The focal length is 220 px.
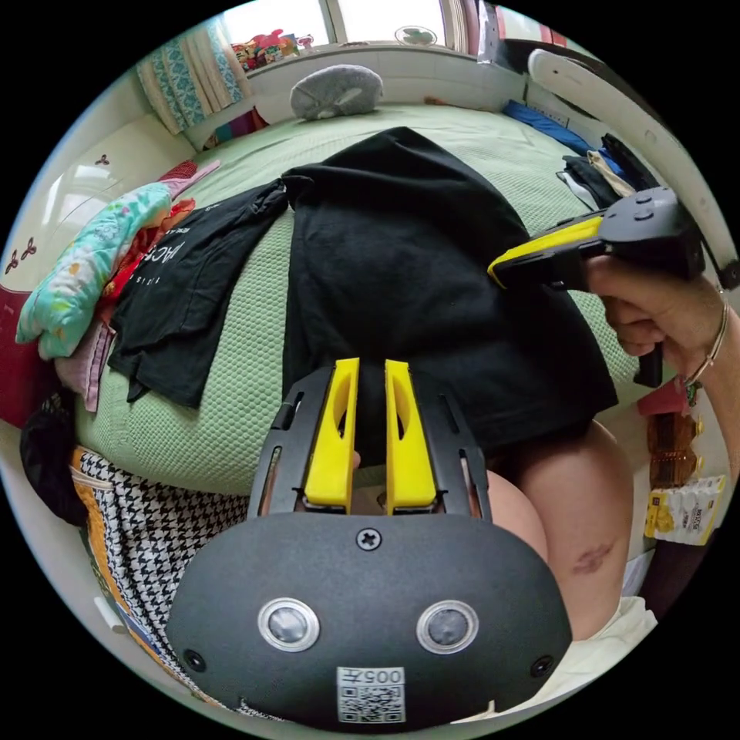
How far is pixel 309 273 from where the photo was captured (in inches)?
7.31

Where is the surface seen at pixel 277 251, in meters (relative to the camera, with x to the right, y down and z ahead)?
(-0.112, -0.148, 0.219)

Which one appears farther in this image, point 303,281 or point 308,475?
point 303,281

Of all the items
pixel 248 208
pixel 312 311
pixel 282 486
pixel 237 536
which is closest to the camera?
pixel 237 536

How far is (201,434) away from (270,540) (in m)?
0.21

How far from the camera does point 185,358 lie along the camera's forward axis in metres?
0.20

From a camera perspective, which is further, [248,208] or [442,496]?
[248,208]

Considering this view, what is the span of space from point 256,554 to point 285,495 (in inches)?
0.88

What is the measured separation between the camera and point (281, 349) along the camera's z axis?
7.75 inches

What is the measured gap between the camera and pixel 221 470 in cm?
18.8

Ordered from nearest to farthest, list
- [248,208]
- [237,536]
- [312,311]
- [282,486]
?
[237,536] < [282,486] < [312,311] < [248,208]

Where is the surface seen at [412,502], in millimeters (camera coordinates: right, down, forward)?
(13, 41, 62)

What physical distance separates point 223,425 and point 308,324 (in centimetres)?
13.4

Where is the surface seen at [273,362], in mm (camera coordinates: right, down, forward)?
(-95, -12, 195)

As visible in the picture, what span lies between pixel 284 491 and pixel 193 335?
24.0 cm

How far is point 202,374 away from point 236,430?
75 mm

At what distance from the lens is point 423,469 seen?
71mm

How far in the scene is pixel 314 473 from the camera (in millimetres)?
69

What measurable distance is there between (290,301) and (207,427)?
0.15m

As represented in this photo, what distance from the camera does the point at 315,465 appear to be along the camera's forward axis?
71 mm

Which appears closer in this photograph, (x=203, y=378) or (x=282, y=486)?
(x=282, y=486)

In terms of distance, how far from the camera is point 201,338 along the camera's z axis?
198mm

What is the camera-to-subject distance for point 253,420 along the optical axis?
18.4 cm
